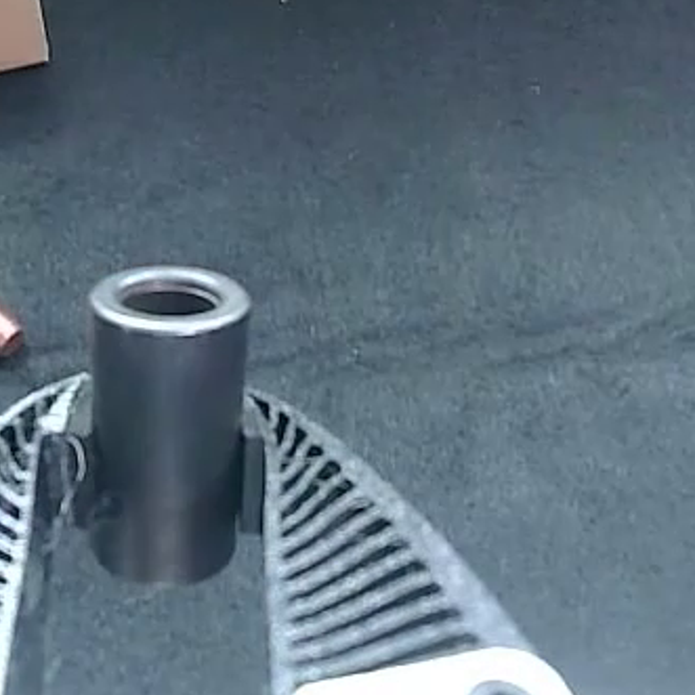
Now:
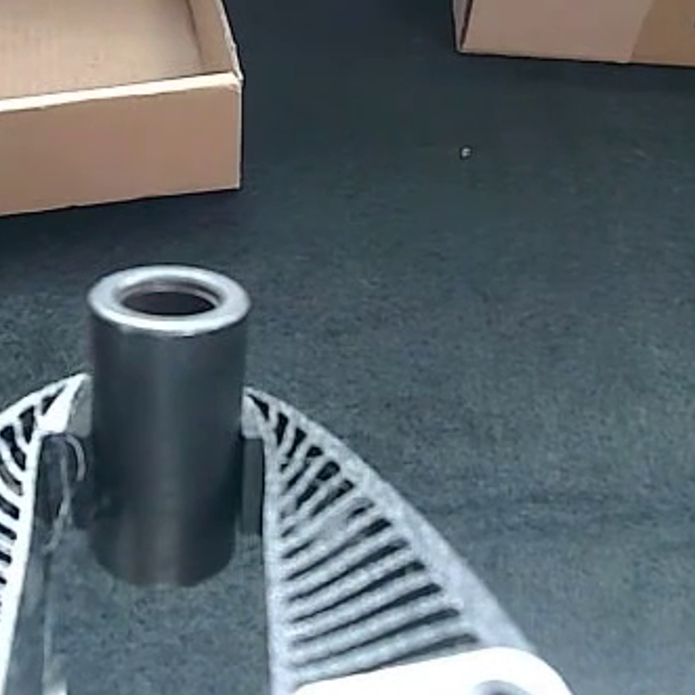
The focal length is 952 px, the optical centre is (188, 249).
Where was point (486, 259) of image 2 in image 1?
[309, 105]
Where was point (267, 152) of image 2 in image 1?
[79, 19]
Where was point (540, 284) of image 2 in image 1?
[363, 124]
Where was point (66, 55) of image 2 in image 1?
out of view
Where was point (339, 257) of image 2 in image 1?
[160, 120]
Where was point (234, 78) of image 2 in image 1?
out of view
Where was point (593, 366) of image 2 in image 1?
[417, 199]
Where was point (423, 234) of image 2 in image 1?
[244, 87]
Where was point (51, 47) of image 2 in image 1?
out of view
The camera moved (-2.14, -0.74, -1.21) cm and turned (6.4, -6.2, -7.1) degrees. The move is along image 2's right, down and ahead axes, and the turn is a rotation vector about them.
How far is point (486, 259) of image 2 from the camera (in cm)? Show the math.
Match in image 1: (309, 105)
Lens distortion: small
Corrected for the turn = (309, 105) rotated by (-6.4, 6.2, 7.1) degrees = (424, 233)
Disparity in x = 424 − 486 = -62 px
Pixels from centre = 424 − 188 = 236 px
Depth = (focal length × move right − pixels from centre × move ahead) / disparity = (952 × (-2.14) − 236 × (-1.21)) / (-62) = (-2037.28 − (-285.56)) / (-62) = -1751.72 / (-62) = 28.3 cm
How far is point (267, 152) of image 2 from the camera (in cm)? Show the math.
Match in image 1: (79, 19)
Lens distortion: small
Corrected for the turn = (79, 19) rotated by (-6.4, 6.2, 7.1) degrees = (205, 125)
Disparity in x = 205 − 267 = -62 px
Pixels from centre = 205 − 188 = 17 px
Depth = (focal length × move right − pixels from centre × move ahead) / disparity = (952 × (-2.14) − 17 × (-1.21)) / (-62) = (-2037.28 − (-20.57)) / (-62) = -2016.71 / (-62) = 32.5 cm
